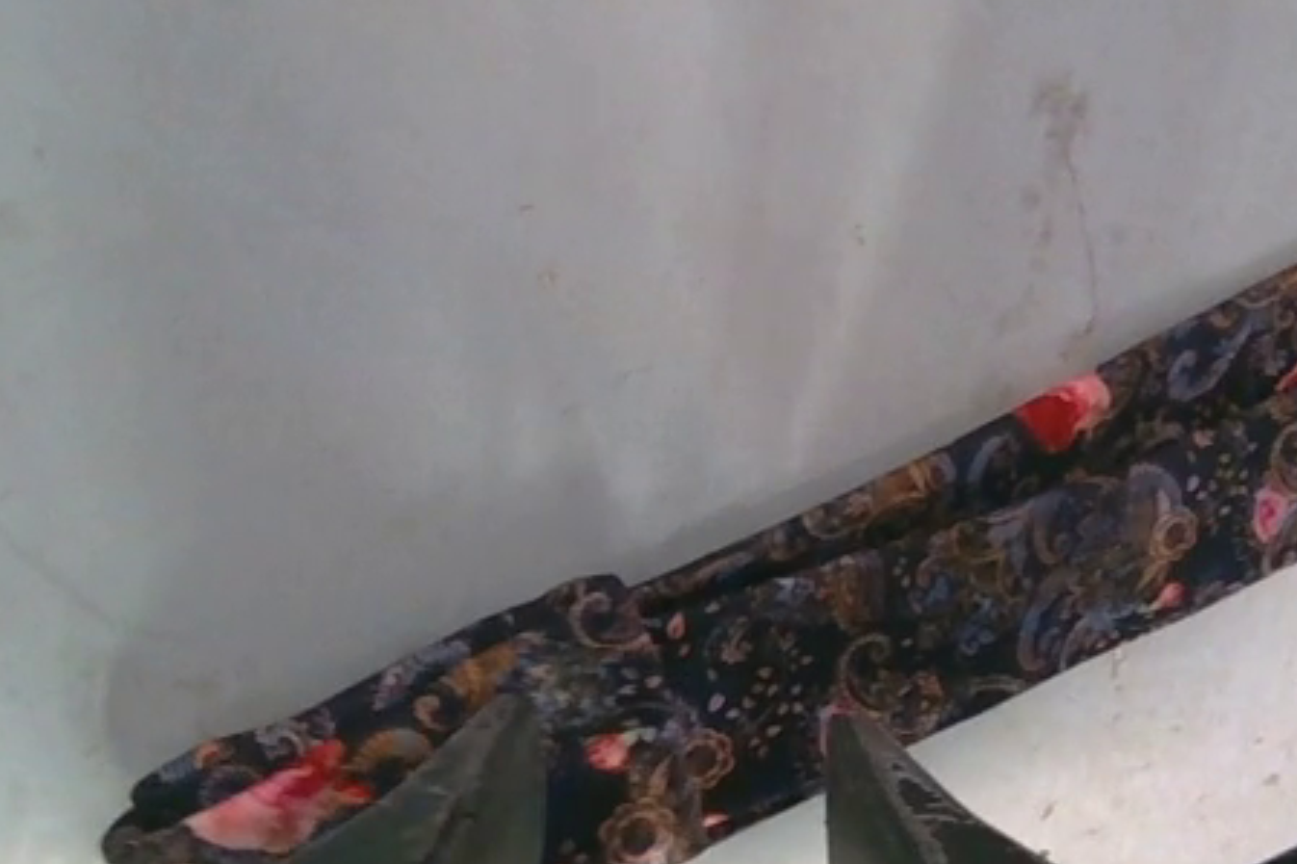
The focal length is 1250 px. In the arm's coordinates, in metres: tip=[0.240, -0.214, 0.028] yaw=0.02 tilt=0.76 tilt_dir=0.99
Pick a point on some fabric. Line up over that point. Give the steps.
Fabric: pixel (1171, 475)
Where the gripper would land: (623, 704)
Error right in the image ≈ 0.098 m
Error up in the image ≈ 0.020 m
Image right, in the arm's axes = (cos(yaw), sin(yaw)) = (cos(0.02), sin(0.02)) = (1.000, 0.020)
Image up, in the arm's axes = (-sin(yaw), cos(yaw)) = (-0.020, 1.000)
Move = error right × image right + error up × image up = 0.098 × (1.000, 0.020) + 0.020 × (-0.020, 1.000) = (0.098, 0.022) m
Goal = tip + move = (0.240, -0.214) + (0.098, 0.022) = (0.338, -0.192) m
Distance to move = √(0.098² + 0.022²) = 0.100 m
Lined up before the move (within 0.02 m)? 0.100 ≥ 0.02, so no
